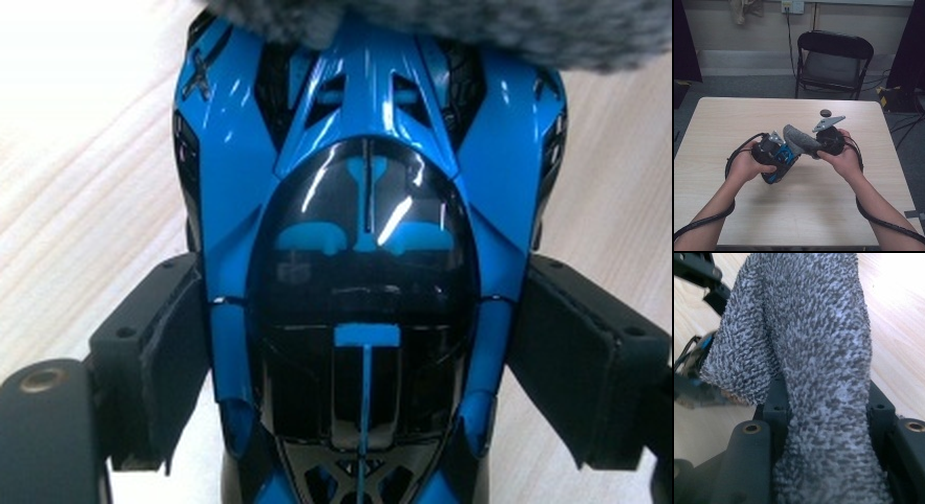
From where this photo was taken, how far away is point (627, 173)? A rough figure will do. 21 centimeters.
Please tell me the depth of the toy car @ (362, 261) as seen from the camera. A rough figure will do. 8 centimeters.
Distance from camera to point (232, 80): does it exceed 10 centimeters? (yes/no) No.
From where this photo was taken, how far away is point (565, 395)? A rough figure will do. 7 centimeters.
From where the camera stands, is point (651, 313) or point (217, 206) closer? Point (217, 206).
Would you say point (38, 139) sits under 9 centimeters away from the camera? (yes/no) No.
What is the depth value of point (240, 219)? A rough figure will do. 8 centimeters.
